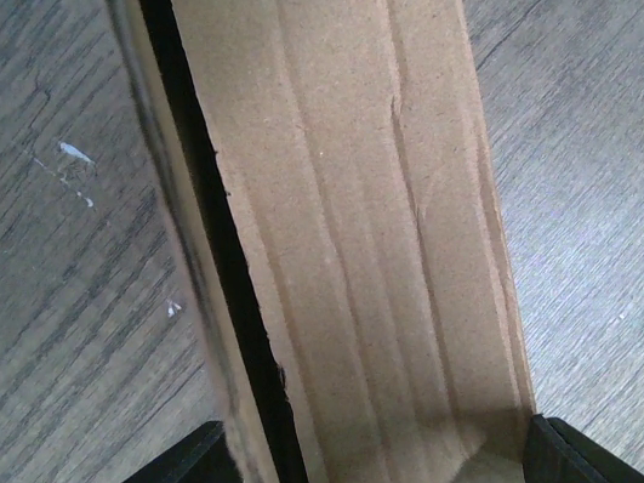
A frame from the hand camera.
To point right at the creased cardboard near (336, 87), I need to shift one centimetre left and seven centimetres up.
